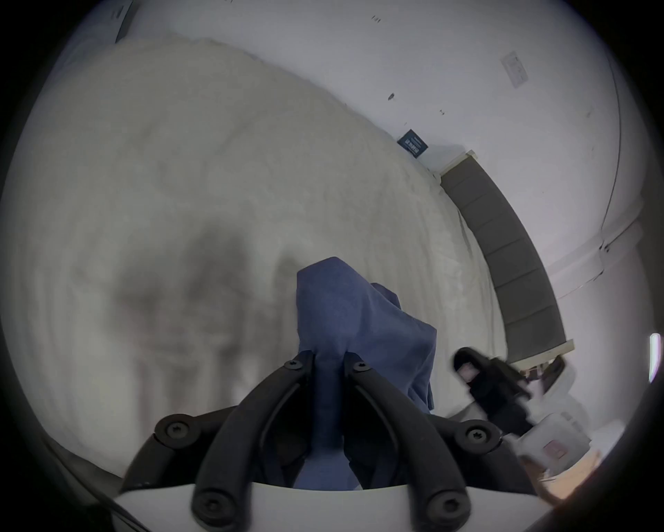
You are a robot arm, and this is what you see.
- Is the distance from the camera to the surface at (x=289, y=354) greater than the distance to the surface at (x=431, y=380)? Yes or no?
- no
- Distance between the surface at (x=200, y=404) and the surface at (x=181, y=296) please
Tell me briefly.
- Roughly 8.4 centimeters in a straight line.
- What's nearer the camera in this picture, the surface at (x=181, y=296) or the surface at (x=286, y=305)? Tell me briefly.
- The nearer one is the surface at (x=181, y=296).
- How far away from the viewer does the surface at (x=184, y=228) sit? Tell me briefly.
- The surface at (x=184, y=228) sits about 14.1 centimeters away.
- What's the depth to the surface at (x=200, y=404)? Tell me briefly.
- About 9.9 centimeters.
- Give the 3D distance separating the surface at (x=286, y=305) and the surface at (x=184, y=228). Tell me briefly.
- 11.9 centimeters or so.
